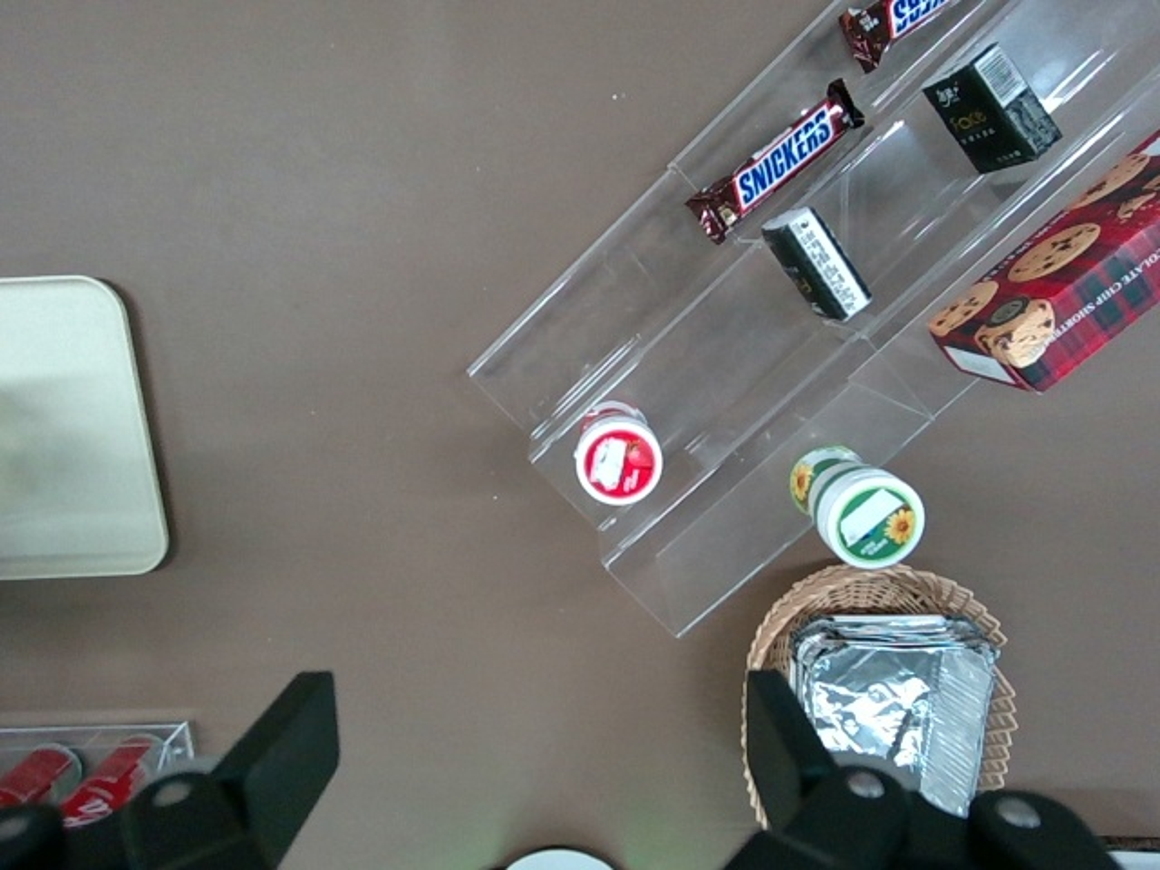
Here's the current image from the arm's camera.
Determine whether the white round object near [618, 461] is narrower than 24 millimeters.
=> No.
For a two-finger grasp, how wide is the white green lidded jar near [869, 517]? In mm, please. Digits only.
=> 46
